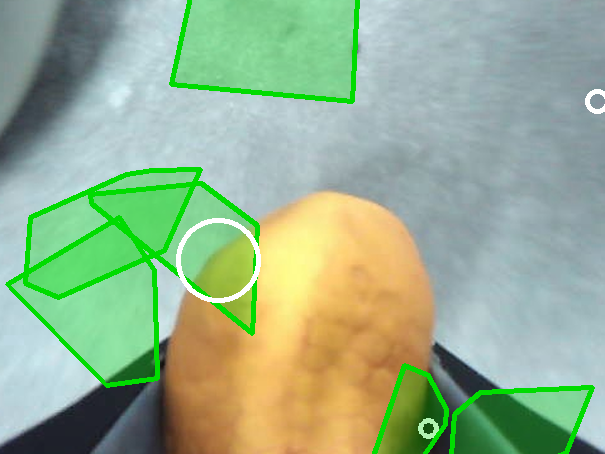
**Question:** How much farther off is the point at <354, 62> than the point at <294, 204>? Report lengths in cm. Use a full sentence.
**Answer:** The range offset of the point at <354, 62> beyond the point at <294, 204> is 9.1 cm.

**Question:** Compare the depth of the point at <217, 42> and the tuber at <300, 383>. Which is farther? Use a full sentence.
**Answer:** Of the pair the point at <217, 42> and the tuber at <300, 383>, the one farther out is the point at <217, 42>.

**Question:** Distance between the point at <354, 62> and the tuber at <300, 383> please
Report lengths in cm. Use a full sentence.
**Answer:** The distance from the point at <354, 62> to the tuber at <300, 383> is 14.5 cm.

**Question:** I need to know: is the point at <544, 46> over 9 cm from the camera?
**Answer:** yes

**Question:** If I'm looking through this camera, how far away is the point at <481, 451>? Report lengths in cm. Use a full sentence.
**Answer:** The distance from the camera to the point at <481, 451> is 9.3 cm.

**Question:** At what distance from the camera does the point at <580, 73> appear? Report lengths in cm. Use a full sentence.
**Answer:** Along the camera's viewing axis, the point at <580, 73> is 20.3 cm out.

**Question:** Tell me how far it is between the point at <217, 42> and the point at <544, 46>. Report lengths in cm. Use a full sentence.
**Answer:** The segment joining the point at <217, 42> and the point at <544, 46> has a length of 11.6 cm.

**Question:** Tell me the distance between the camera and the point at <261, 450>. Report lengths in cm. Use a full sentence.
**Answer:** The image puts the point at <261, 450> at a depth of 8.8 cm.

